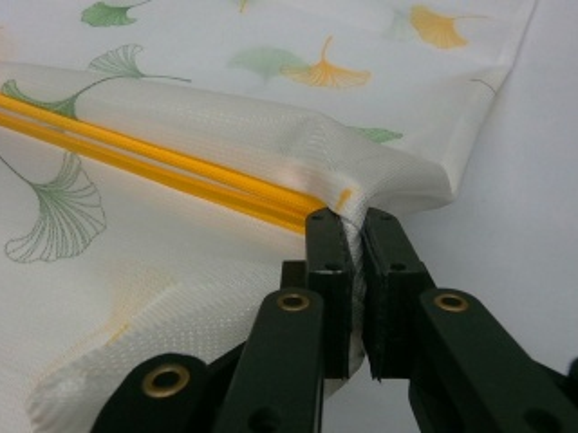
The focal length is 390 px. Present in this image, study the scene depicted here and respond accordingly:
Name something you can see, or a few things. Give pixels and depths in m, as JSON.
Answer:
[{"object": "zipper", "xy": [203, 181], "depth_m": 0.164}]

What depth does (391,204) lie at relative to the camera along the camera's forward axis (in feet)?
0.449

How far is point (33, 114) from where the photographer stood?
0.198 metres

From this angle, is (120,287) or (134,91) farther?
(134,91)

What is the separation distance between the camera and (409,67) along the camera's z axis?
0.787 feet

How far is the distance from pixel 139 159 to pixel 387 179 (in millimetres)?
111

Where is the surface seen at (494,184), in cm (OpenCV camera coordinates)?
(10.0, -1.5, 18.5)

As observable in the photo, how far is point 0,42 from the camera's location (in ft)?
0.873

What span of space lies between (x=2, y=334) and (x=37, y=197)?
0.063 m

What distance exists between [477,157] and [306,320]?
167 millimetres

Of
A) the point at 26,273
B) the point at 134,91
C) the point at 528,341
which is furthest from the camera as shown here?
the point at 134,91

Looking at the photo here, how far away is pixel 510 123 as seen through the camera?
209 millimetres

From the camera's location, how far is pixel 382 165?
0.130 m

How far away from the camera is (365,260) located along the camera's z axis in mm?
88

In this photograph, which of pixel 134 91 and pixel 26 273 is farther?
pixel 134 91

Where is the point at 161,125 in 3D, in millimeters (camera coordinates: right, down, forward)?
(-54, -39, 171)

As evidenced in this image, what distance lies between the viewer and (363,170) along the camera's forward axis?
0.401 ft

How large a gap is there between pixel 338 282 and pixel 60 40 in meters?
0.278
